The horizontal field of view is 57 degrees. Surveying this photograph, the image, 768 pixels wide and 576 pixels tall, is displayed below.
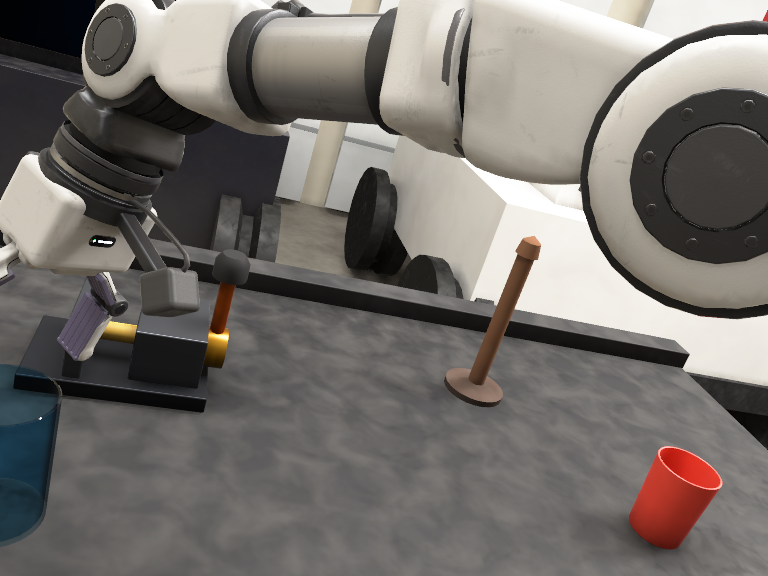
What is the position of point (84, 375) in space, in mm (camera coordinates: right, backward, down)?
(-295, -698, 86)

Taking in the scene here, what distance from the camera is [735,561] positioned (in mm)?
769

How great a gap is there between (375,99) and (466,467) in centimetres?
55.4

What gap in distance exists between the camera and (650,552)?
739mm

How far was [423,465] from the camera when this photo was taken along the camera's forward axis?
2.493ft

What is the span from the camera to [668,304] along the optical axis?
0.251 metres

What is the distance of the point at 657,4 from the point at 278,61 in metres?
4.565

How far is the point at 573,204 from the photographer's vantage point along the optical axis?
259.4 cm

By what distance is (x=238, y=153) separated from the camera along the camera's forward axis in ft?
8.289

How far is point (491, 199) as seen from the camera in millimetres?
2494

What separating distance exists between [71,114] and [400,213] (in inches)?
121.99

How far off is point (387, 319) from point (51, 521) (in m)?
0.595

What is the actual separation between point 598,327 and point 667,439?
10.85 inches

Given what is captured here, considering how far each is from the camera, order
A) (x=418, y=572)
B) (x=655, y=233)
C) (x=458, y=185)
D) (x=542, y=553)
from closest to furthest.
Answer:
1. (x=655, y=233)
2. (x=418, y=572)
3. (x=542, y=553)
4. (x=458, y=185)

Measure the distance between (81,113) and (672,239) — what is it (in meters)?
0.318

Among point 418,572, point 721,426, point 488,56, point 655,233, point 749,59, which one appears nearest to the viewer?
point 749,59

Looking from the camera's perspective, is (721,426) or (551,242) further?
(551,242)

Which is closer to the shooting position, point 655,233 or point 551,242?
point 655,233

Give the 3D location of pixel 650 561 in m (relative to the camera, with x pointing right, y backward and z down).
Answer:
(0.273, -0.725, 0.280)

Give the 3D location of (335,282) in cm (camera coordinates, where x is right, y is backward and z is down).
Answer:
(-7.2, -105.8, -0.8)

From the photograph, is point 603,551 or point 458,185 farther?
point 458,185

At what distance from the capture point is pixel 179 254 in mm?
986

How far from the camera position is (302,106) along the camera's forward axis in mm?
344
